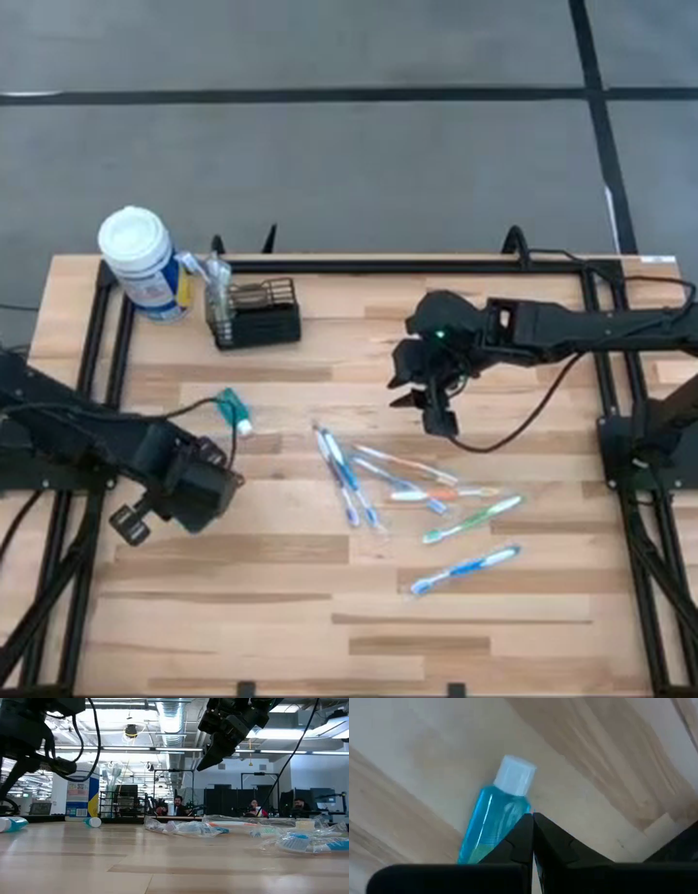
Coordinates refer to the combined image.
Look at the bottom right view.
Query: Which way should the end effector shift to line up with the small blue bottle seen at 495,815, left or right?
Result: Easy: left.
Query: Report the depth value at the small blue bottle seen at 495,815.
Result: The camera is 147 millimetres from the small blue bottle seen at 495,815.
